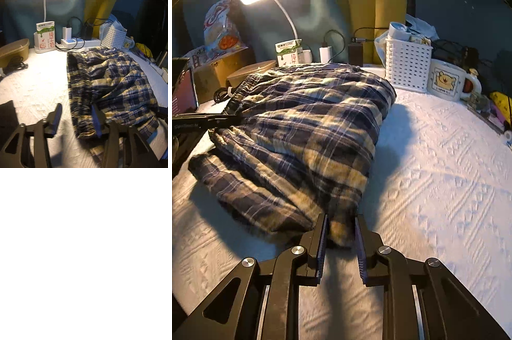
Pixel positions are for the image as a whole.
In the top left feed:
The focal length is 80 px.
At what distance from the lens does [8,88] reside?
0.13 m

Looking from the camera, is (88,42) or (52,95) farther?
(88,42)

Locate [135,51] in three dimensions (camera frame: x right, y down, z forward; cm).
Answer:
(30.6, -19.2, 36.9)

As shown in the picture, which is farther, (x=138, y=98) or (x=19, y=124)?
(x=138, y=98)

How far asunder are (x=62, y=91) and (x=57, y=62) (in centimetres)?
10.9

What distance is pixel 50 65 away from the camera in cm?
20.8

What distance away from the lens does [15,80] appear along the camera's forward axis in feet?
0.49

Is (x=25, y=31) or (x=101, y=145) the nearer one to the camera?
(x=101, y=145)

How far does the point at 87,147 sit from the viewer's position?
0.328ft

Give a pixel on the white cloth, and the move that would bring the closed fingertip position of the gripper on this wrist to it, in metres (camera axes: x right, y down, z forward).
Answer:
[35, 88], offset (-0.093, -0.028, 0.023)

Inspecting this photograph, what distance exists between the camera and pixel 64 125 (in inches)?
4.67

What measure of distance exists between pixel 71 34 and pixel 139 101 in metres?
0.35

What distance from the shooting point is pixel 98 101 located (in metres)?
0.12

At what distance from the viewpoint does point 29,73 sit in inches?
6.89

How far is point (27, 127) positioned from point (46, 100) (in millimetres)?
86

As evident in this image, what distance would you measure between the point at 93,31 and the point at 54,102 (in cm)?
35.7

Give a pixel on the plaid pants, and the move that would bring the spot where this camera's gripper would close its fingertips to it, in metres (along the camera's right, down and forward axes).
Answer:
(113, 82), offset (0.063, -0.039, -0.003)

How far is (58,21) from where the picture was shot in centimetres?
22.8

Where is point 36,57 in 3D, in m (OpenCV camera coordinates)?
(-0.162, -0.092, 0.225)
